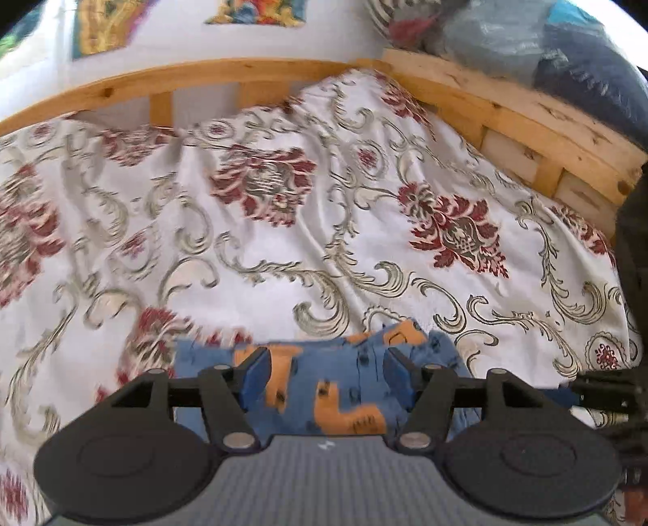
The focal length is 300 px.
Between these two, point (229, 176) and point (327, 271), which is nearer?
point (327, 271)

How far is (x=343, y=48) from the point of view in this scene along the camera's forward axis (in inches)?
23.95

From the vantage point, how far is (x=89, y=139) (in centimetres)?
31.9

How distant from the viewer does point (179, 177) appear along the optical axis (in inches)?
13.25

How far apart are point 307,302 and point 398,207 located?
21.9 centimetres

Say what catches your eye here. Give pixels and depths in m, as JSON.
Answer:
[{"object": "bed cover", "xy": [283, 251], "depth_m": 0.344}, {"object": "pants", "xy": [324, 388], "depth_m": 0.183}, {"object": "wooden bed rail", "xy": [251, 75], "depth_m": 0.505}]

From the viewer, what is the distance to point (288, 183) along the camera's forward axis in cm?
39.4

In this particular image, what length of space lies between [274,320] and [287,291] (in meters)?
0.04

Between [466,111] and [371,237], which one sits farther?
[466,111]

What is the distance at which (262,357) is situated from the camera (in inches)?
4.78

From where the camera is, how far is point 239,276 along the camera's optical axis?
315 millimetres

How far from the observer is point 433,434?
0.06 metres

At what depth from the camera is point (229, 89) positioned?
0.51 m

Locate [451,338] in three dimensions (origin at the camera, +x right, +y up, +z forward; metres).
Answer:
(0.126, -0.059, 0.283)

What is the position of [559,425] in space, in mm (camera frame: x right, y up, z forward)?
(57, -36, 50)

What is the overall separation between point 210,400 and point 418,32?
758 mm

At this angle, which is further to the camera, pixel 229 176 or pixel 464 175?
pixel 464 175

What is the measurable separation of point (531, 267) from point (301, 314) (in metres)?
0.31
